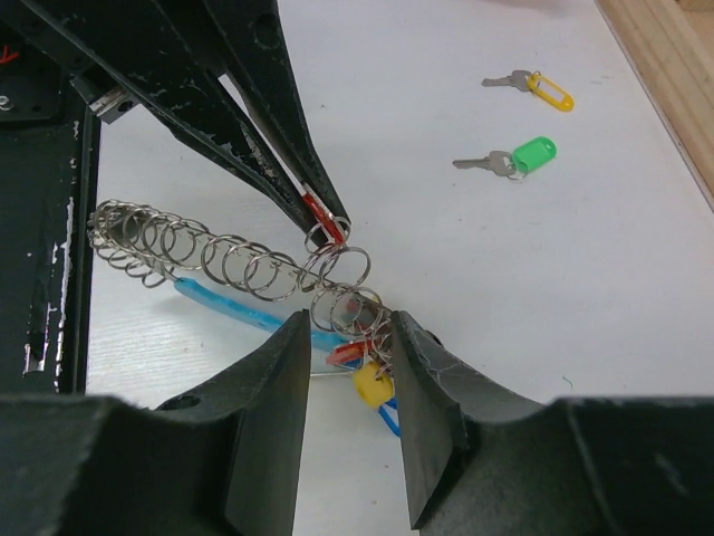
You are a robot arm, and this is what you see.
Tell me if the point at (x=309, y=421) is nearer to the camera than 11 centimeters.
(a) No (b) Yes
(a) No

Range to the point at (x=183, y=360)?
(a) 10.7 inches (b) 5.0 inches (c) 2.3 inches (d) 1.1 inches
(a) 10.7 inches

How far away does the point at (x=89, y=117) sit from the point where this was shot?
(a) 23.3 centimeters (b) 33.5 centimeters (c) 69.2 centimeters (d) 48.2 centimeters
(b) 33.5 centimeters

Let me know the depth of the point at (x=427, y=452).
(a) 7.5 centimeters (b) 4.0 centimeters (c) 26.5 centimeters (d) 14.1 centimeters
(a) 7.5 centimeters

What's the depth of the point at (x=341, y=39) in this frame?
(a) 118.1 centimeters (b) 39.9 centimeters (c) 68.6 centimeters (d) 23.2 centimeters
(b) 39.9 centimeters

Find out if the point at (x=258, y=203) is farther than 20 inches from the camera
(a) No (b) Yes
(a) No

